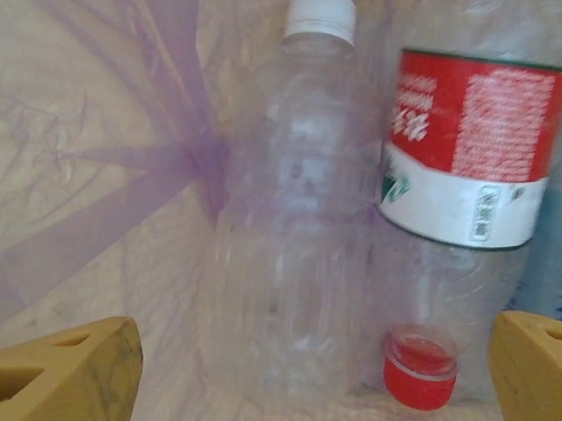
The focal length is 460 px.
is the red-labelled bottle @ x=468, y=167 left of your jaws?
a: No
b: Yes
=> a
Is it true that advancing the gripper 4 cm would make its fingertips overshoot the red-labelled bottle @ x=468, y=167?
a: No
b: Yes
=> a
